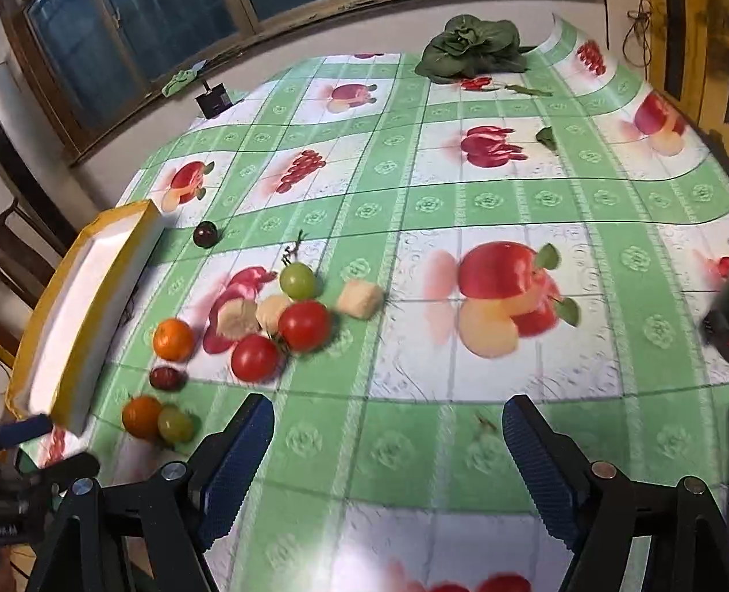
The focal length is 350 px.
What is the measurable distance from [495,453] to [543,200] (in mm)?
198

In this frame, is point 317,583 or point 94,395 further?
point 94,395

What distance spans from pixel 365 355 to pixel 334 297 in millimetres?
56

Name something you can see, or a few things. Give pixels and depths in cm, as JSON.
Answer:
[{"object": "plum", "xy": [205, 235], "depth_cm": 34.1}, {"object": "tray", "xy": [89, 275], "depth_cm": 39.4}, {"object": "date", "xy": [166, 377], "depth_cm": 23.4}]

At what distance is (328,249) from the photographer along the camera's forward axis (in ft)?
0.94

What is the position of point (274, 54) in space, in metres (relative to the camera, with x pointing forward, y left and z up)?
(1.132, 0.372, 0.952)

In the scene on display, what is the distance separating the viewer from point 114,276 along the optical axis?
314 millimetres

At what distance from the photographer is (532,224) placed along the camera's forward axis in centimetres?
23.8

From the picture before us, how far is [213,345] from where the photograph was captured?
25.9cm

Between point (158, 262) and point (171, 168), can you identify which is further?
point (171, 168)

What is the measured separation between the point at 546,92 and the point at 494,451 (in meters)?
0.45

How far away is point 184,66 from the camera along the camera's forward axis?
4.095ft

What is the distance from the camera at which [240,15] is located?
1.08 m

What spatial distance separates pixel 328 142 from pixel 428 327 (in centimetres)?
31.1

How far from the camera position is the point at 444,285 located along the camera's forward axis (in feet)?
0.75

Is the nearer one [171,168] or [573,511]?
[573,511]

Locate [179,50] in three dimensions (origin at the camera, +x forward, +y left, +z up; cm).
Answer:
(119.8, 89.1, 115.1)

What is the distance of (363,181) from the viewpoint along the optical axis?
33.3 cm
